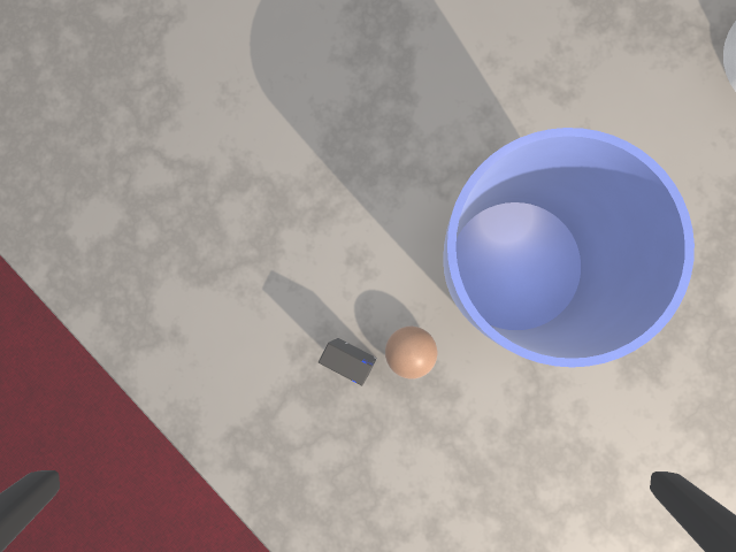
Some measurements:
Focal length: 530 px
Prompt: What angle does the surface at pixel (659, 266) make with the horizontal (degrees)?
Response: 88 degrees

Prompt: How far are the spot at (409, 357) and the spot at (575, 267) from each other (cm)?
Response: 13.9 cm

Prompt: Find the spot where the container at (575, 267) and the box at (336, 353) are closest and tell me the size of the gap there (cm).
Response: 6.7 cm

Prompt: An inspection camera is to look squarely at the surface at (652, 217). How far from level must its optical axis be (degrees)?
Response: 2 degrees

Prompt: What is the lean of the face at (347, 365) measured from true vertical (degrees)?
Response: 90 degrees

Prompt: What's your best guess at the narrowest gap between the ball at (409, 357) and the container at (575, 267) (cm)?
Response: 2.7 cm

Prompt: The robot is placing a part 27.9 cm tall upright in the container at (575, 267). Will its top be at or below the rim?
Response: no

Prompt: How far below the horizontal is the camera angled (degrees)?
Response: 84 degrees

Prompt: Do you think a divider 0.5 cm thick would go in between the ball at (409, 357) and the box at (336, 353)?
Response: yes

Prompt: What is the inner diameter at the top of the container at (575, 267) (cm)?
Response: 10.8 cm

